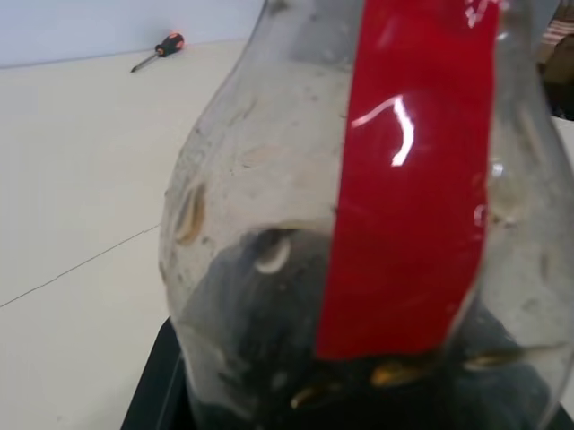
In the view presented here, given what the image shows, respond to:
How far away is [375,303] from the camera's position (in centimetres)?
9.2

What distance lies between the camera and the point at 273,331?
0.264ft

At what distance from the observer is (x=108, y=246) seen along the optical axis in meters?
0.226

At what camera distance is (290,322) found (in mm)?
81

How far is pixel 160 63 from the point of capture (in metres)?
0.558

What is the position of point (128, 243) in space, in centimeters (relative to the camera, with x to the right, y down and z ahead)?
(-10.4, 1.8, 23.0)

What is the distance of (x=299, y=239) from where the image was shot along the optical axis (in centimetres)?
11.2

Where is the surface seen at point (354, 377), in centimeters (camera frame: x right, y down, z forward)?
(1.3, 3.3, 7.0)

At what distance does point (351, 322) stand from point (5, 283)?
0.211 metres

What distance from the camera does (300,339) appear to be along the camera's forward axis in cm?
7.7

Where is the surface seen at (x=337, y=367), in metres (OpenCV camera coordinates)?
(0.010, 0.031, 0.072)

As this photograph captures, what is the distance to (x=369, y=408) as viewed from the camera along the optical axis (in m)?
0.068

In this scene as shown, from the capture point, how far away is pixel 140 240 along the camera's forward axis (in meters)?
0.232
